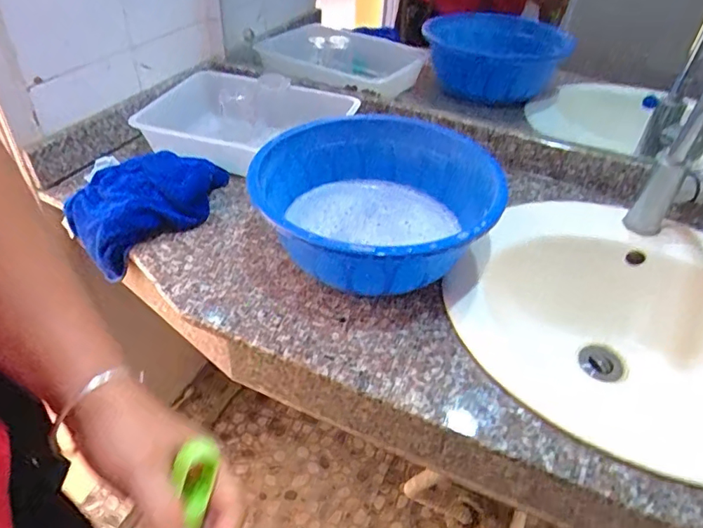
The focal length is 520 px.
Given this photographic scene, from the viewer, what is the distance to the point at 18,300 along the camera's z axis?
317 mm

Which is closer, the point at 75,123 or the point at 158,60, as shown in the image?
the point at 75,123

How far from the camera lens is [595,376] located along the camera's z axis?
72.1 centimetres

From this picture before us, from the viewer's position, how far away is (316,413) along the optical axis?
2.046ft

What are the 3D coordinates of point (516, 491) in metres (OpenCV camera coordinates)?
(0.175, 0.241, 0.548)

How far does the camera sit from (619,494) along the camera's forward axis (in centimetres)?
46.8

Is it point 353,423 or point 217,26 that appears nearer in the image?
point 353,423

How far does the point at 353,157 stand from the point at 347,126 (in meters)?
0.046

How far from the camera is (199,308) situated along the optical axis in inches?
23.66

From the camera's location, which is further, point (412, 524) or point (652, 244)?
point (412, 524)

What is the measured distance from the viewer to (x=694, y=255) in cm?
70.8

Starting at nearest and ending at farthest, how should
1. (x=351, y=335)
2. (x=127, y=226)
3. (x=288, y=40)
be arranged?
(x=351, y=335) → (x=127, y=226) → (x=288, y=40)

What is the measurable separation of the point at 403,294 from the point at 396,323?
0.043 meters

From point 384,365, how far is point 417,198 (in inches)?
10.59

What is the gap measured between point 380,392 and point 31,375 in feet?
1.050

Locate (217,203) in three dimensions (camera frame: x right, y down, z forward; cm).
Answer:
(-19.1, -8.6, 74.1)

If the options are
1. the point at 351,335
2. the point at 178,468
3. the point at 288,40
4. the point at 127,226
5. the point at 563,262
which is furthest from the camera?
the point at 288,40

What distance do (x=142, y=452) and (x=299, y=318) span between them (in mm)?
311

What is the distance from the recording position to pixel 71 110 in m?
0.747

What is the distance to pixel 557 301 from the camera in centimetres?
73.6

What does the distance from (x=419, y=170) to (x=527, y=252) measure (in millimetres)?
193

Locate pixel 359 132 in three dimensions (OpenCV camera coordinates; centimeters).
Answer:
(1.1, -18.6, 73.1)

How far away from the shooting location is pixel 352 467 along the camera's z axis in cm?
120.4
